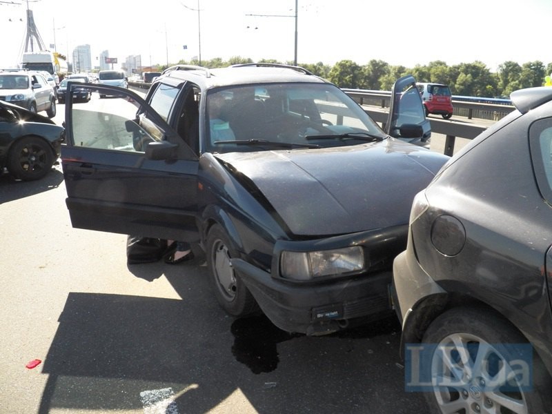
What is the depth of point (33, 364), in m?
3.52
